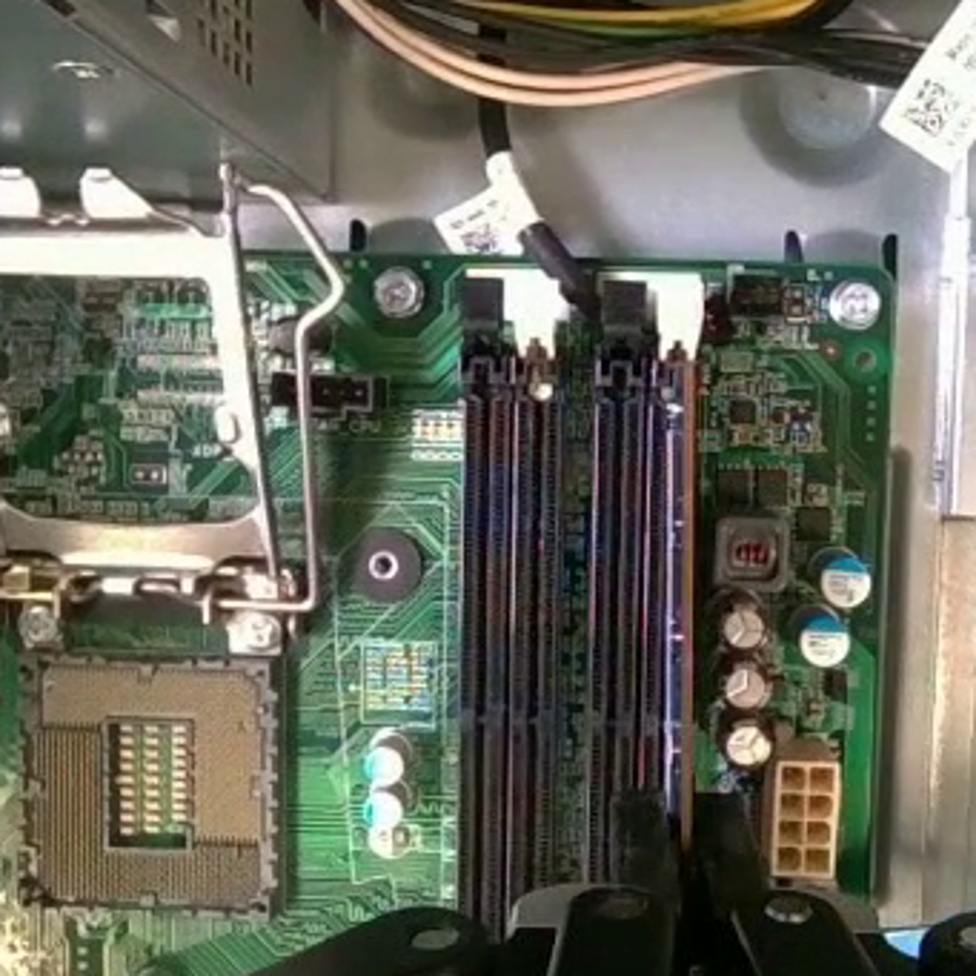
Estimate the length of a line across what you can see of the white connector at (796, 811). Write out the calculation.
True span ≈ 1.2 cm
Edge pixels: (763, 809), (840, 814)
Apparent span = √((840 - 763)² + (814 - 809)²) = 77 px
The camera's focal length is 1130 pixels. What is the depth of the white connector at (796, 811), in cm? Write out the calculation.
Distance = focal length × true span / apparent span = 1130 × 1.2 / 77 = 17.6 cm
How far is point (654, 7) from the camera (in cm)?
17.9
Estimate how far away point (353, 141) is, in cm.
18.7
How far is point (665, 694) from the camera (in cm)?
17.0
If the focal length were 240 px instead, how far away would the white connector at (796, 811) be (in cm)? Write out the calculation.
Distance = focal length × true span / apparent span = 240 × 1.2 / 77 = 3.7 cm
